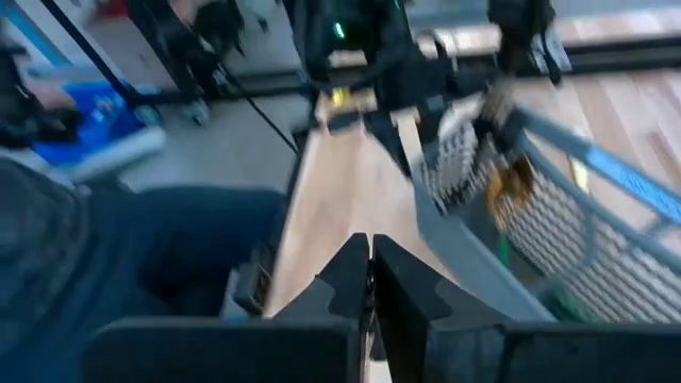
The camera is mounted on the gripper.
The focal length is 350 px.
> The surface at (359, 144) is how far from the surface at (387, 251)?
Around 51.2 cm.
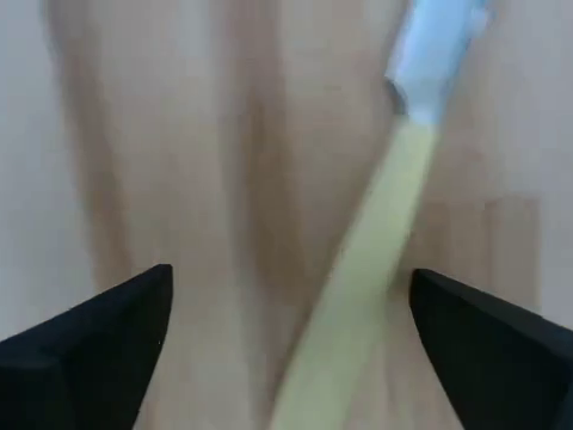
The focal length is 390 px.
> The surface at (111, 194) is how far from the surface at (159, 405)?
Around 7.3 cm.
